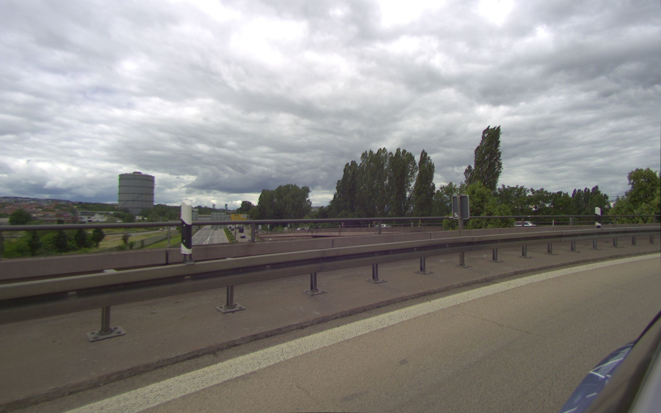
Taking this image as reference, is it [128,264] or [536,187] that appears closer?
[536,187]

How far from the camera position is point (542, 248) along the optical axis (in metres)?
10.3

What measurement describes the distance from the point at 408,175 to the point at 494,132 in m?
22.6

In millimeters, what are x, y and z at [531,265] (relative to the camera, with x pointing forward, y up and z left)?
(7533, -1331, -4519)

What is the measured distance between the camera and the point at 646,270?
24.9 ft

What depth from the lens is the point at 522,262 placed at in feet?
25.7

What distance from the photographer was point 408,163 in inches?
3071

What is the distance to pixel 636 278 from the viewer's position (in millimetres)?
6803

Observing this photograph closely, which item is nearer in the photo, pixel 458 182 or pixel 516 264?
pixel 516 264

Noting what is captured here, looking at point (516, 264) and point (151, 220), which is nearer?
point (151, 220)

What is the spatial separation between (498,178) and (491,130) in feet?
24.1

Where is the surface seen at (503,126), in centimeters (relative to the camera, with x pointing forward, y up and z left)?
(5364, 1152, -2779)

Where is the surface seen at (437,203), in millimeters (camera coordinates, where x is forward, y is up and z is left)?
(64823, -147, -21130)

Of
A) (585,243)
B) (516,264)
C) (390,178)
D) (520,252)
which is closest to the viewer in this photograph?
(516,264)

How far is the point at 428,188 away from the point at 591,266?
57.6 m

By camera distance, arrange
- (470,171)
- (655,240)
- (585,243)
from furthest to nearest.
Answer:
(470,171), (655,240), (585,243)

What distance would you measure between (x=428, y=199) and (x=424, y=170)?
17.2 feet

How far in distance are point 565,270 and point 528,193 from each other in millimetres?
49239

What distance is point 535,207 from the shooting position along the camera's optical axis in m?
55.5

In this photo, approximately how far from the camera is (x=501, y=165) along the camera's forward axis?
52.9 metres

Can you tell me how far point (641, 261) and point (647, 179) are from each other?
73.1 feet

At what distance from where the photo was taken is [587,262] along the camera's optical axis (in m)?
8.56

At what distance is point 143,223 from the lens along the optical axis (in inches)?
177
